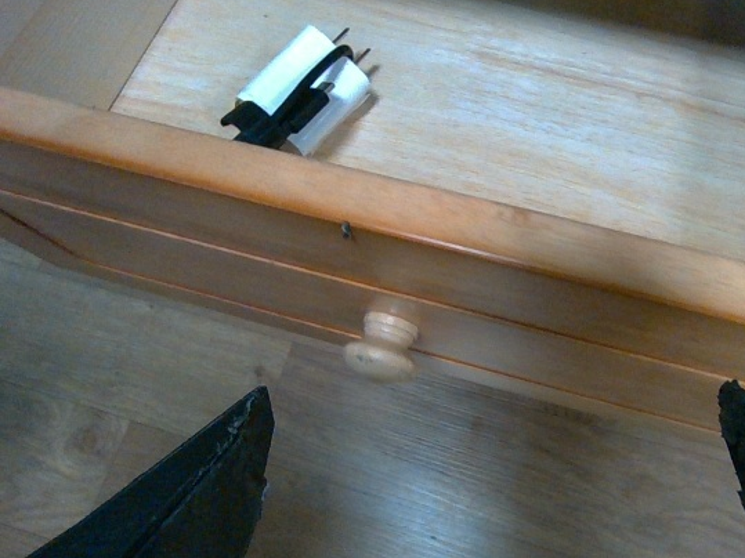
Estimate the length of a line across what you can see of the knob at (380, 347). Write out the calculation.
True size ≈ 2.0 cm
Endpoints: (378, 379), (383, 313)
Apparent size = √((383 − 378)² + (379 − 313)²) = 66 px
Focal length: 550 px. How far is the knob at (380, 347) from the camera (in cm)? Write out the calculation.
Depth = focal length × true size ÷ apparent size = 550 × 2.0 ÷ 66 = 16.7 cm
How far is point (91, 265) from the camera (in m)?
0.23
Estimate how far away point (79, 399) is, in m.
0.52
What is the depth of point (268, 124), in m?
0.22
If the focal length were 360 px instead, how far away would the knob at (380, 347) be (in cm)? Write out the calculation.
Depth = focal length × true size ÷ apparent size = 360 × 2.0 ÷ 66 = 10.9 cm
